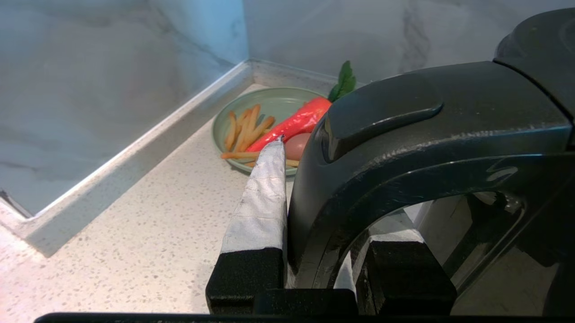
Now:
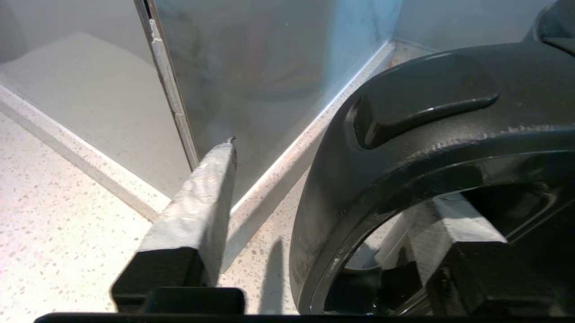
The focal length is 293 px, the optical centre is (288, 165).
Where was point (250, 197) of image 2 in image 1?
[69, 195]
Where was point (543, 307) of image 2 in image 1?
on the gripper
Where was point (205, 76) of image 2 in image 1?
out of view
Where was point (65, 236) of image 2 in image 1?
out of view
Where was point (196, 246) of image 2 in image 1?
on the gripper
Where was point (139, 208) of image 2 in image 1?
out of view
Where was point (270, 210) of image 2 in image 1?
[100, 206]
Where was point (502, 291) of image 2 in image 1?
on the gripper
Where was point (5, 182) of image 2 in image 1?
out of view
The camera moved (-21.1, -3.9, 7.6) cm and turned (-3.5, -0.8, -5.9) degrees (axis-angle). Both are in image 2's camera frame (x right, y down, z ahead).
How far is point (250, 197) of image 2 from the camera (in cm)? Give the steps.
In image 1: (69, 195)
Lens distortion: small
Without the rotation = (69, 195) rotated by (3.5, 0.8, 5.9) degrees = (75, 155)
Shift in x = 75 − 250 = -175 px
Pixels from centre = 75 − 288 = -213 px
Depth = (focal length × move right − pixels from centre × move ahead) ÷ shift = (293 × (-21.1) − (-213) × 7.6) ÷ (-175) = (-6182.3 − (-1618.8)) ÷ (-175) = -4563.5 ÷ (-175) = 26.1 cm
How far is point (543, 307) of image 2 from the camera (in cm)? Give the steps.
In image 1: it moves with the camera, so can't triangulate
Estimated depth ≈ 6.8 cm
